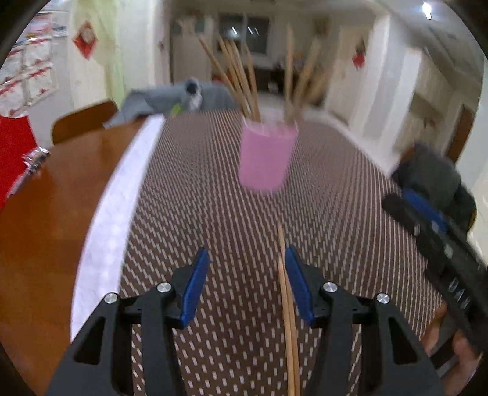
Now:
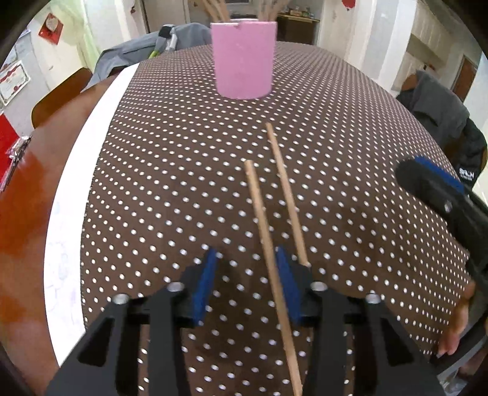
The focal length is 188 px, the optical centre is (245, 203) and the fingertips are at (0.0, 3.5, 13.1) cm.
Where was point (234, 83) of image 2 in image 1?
[254, 179]
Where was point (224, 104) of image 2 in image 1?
[243, 195]
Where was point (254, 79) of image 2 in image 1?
[270, 179]
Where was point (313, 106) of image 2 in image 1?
[318, 207]
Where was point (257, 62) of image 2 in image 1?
[277, 168]
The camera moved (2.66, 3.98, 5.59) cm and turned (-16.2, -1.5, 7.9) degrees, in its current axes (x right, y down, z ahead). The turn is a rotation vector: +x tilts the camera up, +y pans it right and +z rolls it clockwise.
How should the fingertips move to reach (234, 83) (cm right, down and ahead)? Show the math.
In image 1: (254, 179)
Lens distortion: too large to triangulate
Depth ≈ 19.4 cm
Right of the camera ≈ -1.4 cm
Down from the camera ≈ -14.7 cm
From the fingertips = (right, down, depth) - fingertips = (-1.4, -14.7, 19.4) - (0.0, 3.5, 13.1) = (-1.4, -18.2, 6.3) cm
Between the fingers? no
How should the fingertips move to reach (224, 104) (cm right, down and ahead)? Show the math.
In image 1: (243, 195)
Lens distortion: too large to triangulate
Depth ≈ 21.0 cm
Right of the camera ≈ -2.7 cm
Down from the camera ≈ -12.4 cm
From the fingertips = (right, down, depth) - fingertips = (-2.7, -12.4, 21.0) - (0.0, 3.5, 13.1) = (-2.7, -15.9, 7.9) cm
Between the fingers? no
